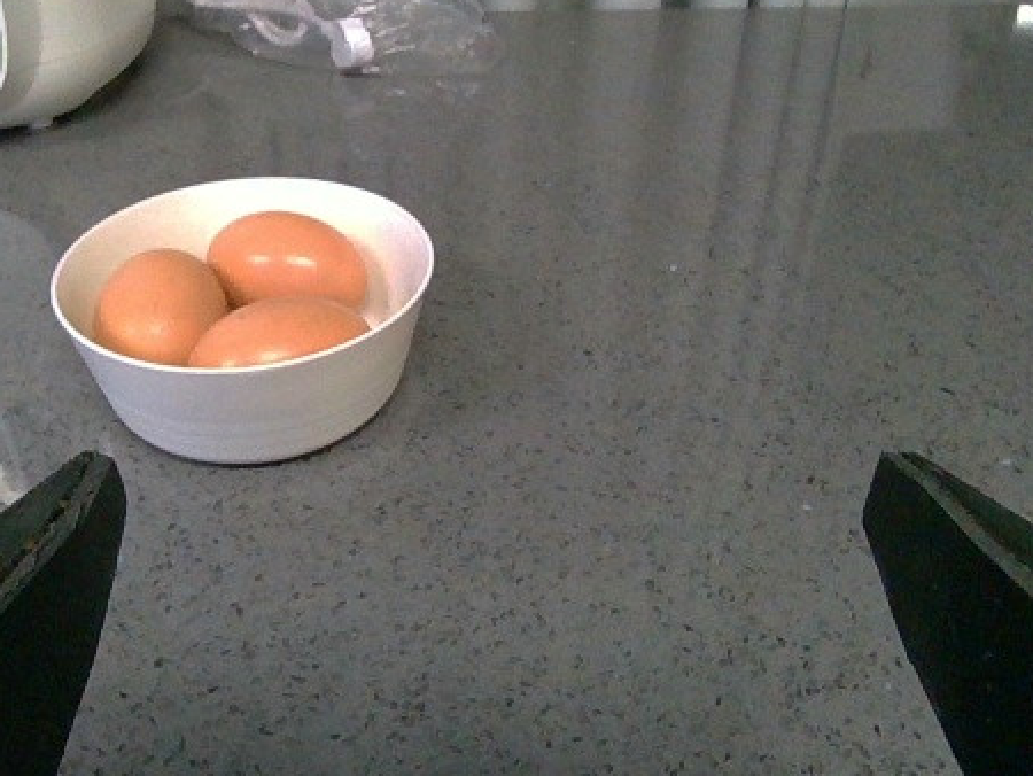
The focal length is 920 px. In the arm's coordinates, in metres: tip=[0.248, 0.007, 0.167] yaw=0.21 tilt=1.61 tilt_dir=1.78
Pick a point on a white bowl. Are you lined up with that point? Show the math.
White bowl: pixel (260, 412)
Spot straight below the gripper: below the image
Error right in the image ≈ -0.051 m
Error up in the image ≈ 0.127 m
Image right, in the arm's axes = (cos(yaw), sin(yaw)) = (cos(0.21), sin(0.21)) = (0.978, 0.208)
Image up, in the arm's axes = (-sin(yaw), cos(yaw)) = (-0.208, 0.978)
Move = error right · image right + error up · image up = -0.051 · (0.978, 0.208) + 0.127 · (-0.208, 0.978) = (-0.076, 0.114) m
New position = tip + move = (0.248, 0.007) + (-0.076, 0.114) = (0.172, 0.121) m
Distance to move = √((-0.076)² + 0.114²) = 0.137 m
Lined up (within 0.02 m)? 0.137 ≥ 0.02, so no
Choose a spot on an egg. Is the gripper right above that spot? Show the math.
Egg: pixel (159, 301)
Spot straight below the gripper: below the image
Error right in the image ≈ -0.086 m
Error up in the image ≈ 0.166 m
Image right, in the arm's axes = (cos(yaw), sin(yaw)) = (cos(0.21), sin(0.21)) = (0.978, 0.208)
Image up, in the arm's axes = (-sin(yaw), cos(yaw)) = (-0.208, 0.978)
Move = error right · image right + error up · image up = -0.086 · (0.978, 0.208) + 0.166 · (-0.208, 0.978) = (-0.119, 0.144) m
New position = tip + move = (0.248, 0.007) + (-0.119, 0.144) = (0.129, 0.151) m
Distance to move = √((-0.119)² + 0.144²) = 0.187 m
Lined up (within 0.02 m)? 0.187 ≥ 0.02, so no
